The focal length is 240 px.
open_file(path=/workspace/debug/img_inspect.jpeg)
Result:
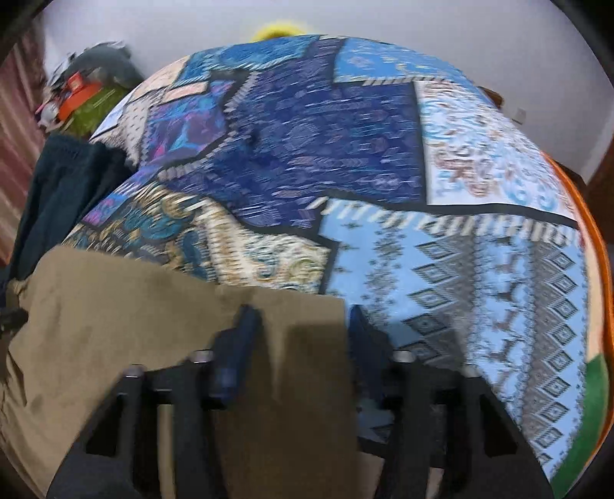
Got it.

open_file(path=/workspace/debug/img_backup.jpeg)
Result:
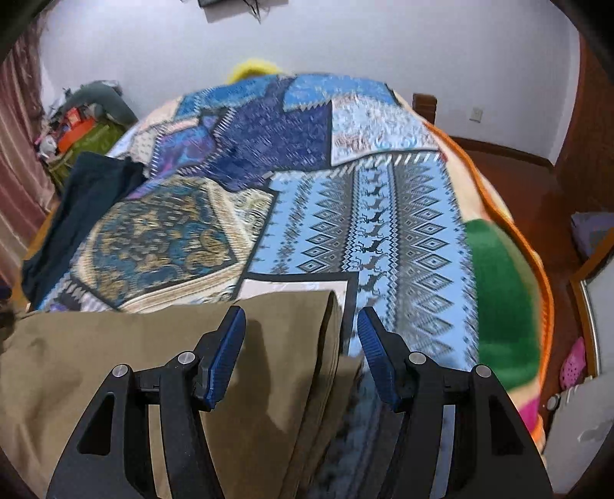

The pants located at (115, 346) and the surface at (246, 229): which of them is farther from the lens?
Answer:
The surface at (246, 229)
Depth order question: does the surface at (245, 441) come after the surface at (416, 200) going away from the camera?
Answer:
Nope
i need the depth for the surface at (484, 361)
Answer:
~102mm
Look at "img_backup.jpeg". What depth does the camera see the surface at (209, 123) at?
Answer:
~376mm
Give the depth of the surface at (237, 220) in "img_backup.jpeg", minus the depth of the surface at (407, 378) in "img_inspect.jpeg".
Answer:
178mm
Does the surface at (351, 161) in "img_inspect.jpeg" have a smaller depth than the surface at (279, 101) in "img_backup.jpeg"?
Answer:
Yep
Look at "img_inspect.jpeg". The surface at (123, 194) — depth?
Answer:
~153mm
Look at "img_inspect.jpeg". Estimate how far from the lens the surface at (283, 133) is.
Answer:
~217mm
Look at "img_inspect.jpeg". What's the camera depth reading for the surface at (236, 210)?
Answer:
~157mm
